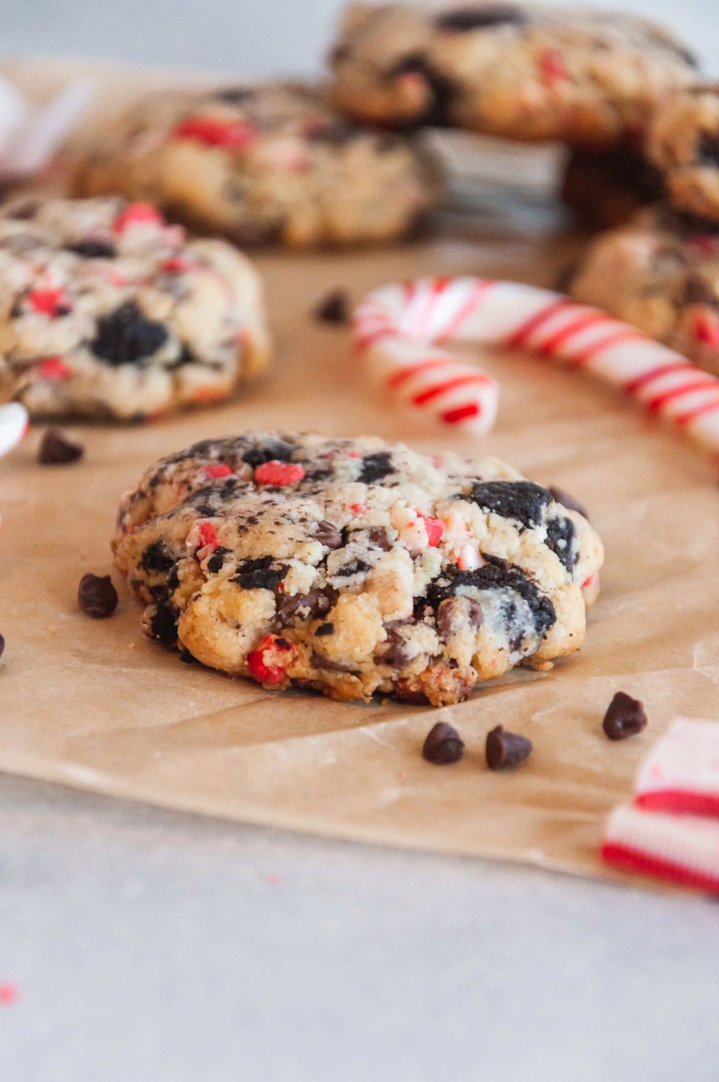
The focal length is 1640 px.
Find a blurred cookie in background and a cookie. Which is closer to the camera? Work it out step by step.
Blurred cookie in background: at (265, 168), depth: about 36.5 cm
Cookie: at (355, 567), depth: about 23.0 cm
Compare the depths: 23.0 < 36.5
Answer: cookie
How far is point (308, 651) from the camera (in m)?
0.226
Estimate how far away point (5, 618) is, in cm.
24.0
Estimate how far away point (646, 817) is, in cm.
20.3
